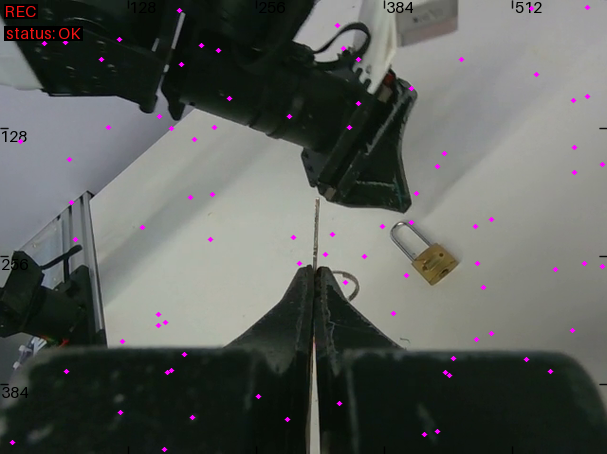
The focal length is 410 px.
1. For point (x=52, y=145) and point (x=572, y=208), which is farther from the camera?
point (x=52, y=145)
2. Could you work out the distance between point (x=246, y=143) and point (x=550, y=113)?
around 15.7 inches
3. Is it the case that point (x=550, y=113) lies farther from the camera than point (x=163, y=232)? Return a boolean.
false
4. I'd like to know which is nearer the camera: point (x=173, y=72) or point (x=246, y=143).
point (x=173, y=72)
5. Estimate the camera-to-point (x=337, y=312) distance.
around 3.9 inches
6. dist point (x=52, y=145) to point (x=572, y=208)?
around 31.1 inches
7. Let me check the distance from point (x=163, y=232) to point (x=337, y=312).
around 21.4 inches
